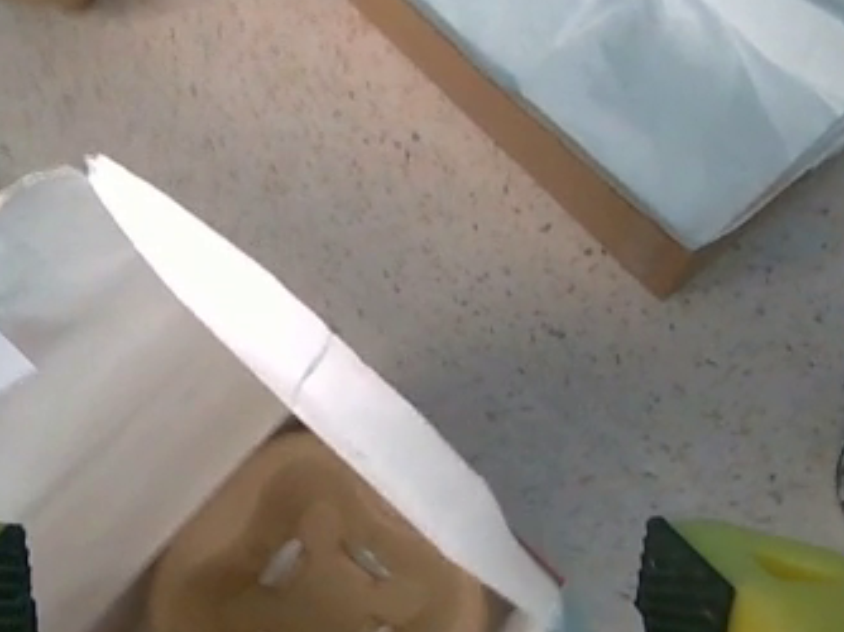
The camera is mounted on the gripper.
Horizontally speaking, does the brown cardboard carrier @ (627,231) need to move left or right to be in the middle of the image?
left
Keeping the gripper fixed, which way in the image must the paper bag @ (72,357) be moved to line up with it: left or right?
right
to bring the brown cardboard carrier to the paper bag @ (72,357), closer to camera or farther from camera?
closer
